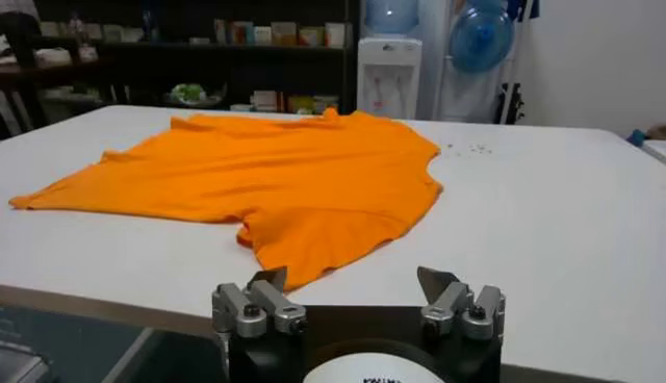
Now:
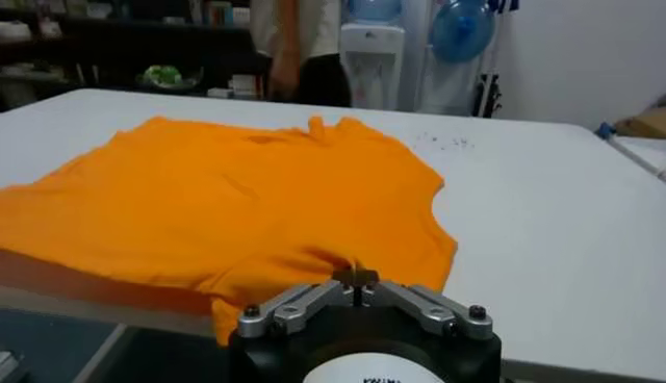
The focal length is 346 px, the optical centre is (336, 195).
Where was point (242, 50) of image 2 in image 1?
[264, 67]
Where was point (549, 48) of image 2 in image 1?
[573, 55]
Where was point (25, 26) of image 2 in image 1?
[66, 52]
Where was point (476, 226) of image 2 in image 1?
[491, 230]
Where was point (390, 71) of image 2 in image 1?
[408, 83]
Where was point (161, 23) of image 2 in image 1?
[188, 44]
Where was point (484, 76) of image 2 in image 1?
[505, 85]
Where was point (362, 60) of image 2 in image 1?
[380, 72]
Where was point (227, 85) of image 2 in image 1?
[249, 101]
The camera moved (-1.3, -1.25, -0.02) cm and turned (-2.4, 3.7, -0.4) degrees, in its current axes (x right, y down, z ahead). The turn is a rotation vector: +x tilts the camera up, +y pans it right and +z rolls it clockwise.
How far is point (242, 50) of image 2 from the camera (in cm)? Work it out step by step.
Match in image 1: (264, 67)
Lens distortion: small
Without the rotation = (264, 67) rotated by (2.4, -3.7, 0.4) degrees = (240, 47)
Parallax in y = 47 - 50 = -3 px, too small to triangulate
Estimated depth ≈ 202.1 cm
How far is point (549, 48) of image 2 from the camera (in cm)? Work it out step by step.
Match in image 1: (573, 55)
Lens distortion: small
Without the rotation = (573, 55) rotated by (2.4, -3.7, 0.4) degrees = (546, 46)
Parallax in x = 546 - 549 = -3 px, too small to triangulate
Estimated depth ≈ 179.6 cm
